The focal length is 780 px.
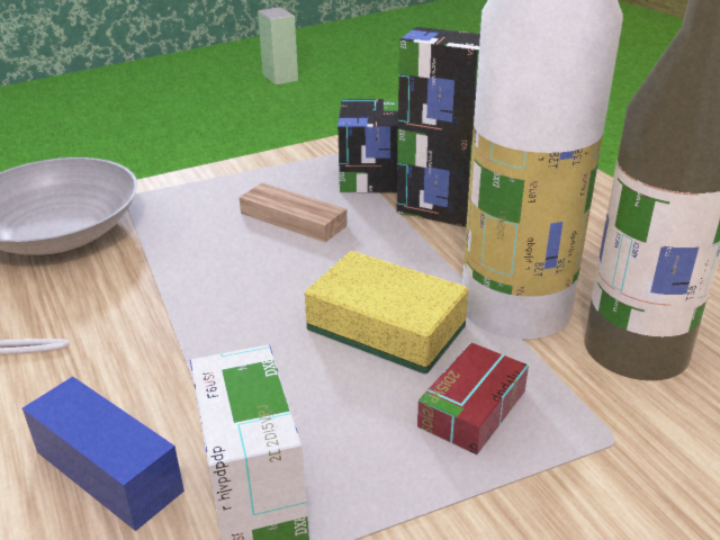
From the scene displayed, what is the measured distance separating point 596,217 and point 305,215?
27.8 cm

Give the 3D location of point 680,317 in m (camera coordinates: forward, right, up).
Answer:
(0.530, 0.215, -0.032)

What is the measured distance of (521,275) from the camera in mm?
566

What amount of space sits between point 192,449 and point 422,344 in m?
0.171

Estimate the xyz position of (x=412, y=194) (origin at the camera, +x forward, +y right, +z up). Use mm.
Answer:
(743, 49, 72)

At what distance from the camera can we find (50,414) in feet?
1.579

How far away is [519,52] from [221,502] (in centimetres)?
31.6

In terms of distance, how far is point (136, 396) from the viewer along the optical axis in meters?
0.552

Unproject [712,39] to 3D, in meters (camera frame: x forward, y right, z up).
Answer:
(0.448, 0.200, 0.130)

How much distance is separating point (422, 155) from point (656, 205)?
268 millimetres

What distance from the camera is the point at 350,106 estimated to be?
2.618 ft

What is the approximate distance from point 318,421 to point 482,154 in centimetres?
21.4

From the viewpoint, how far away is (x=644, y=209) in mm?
496

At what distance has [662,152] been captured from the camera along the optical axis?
0.472 meters

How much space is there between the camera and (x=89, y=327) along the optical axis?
619 mm

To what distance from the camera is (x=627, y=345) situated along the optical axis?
0.550m

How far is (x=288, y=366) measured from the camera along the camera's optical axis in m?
0.575
